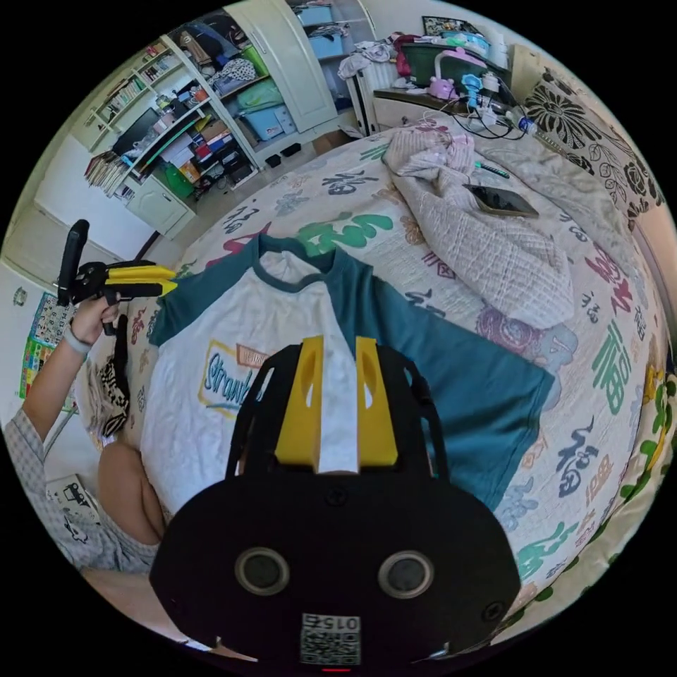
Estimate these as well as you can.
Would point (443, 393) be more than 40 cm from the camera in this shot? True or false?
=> False.
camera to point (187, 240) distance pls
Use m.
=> The depth is 1.324 m.
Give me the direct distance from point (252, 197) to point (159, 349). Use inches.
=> Close to 18.7 in.
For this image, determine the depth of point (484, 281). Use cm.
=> Approximately 19.9 cm.
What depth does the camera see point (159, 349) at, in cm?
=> That's 36.4 cm.
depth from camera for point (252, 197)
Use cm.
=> It's about 45.0 cm away.
